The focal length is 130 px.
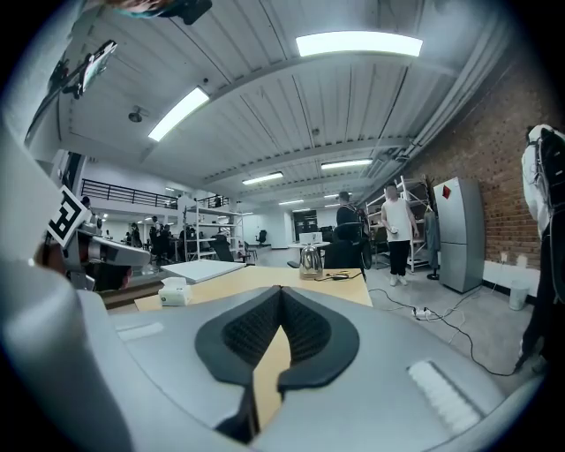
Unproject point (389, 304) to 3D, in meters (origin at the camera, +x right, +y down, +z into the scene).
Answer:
(1.423, 1.112, 1.331)

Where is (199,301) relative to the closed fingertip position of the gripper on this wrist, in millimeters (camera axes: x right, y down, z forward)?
(-400, 335, 417)

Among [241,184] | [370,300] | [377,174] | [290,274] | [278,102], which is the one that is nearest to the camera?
[370,300]

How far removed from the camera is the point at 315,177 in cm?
435.0

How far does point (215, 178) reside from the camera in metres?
3.443

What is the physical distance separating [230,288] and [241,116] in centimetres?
224.5

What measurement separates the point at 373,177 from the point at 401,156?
1350 mm

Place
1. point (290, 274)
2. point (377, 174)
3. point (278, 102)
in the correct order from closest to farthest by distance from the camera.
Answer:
point (290, 274) → point (278, 102) → point (377, 174)

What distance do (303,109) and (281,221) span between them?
3955 mm

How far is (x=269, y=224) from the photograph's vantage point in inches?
212.42

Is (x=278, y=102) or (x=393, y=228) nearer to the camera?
(x=278, y=102)

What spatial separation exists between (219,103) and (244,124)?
1.768 feet

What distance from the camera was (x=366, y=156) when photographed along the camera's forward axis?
9.685 ft

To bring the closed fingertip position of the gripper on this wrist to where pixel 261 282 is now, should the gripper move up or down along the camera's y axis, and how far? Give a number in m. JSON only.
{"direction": "down", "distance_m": 0.340}

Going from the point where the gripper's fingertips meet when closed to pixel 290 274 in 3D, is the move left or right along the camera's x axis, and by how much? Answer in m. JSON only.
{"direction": "right", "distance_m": 0.054}

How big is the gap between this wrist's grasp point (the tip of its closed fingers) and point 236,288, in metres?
0.746

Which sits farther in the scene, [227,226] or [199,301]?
[227,226]

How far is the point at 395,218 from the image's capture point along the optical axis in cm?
176.6

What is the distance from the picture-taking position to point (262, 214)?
5.510 m

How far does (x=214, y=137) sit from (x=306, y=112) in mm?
1639

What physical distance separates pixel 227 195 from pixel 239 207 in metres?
1.071

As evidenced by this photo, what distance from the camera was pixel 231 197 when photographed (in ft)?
15.613

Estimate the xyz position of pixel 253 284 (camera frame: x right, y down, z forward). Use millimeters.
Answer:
(-182, 391, 764)

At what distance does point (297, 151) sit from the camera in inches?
108.56

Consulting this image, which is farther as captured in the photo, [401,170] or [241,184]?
[241,184]

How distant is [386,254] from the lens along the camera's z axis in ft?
10.877

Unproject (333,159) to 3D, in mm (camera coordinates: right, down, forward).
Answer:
(1276, -1587, 3123)
